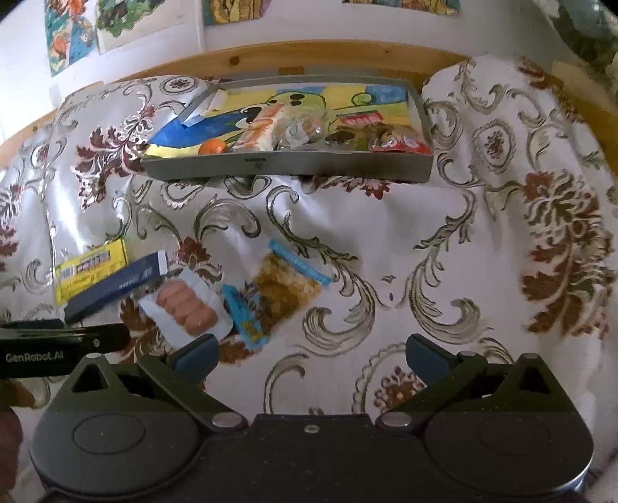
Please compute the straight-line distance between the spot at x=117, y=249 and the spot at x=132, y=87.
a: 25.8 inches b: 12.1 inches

b

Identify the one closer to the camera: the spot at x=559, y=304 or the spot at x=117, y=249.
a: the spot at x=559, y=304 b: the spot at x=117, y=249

a

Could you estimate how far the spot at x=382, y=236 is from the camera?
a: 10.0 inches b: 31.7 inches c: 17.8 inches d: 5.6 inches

a

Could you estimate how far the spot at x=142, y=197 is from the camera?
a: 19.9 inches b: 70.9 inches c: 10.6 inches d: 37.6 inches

c

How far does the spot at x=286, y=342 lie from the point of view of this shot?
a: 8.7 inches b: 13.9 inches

a

